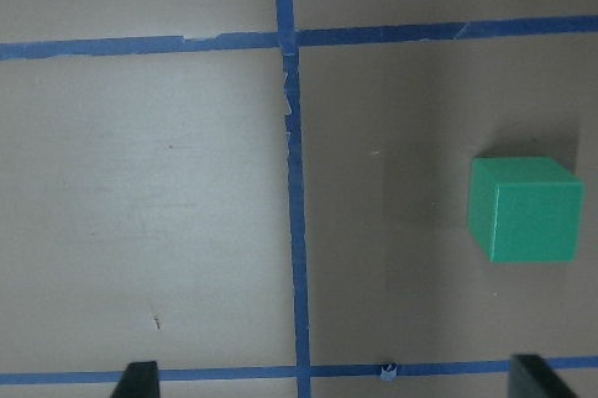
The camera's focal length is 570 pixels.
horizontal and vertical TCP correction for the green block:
right 12.2 centimetres; up 2.0 centimetres
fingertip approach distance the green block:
16.5 centimetres
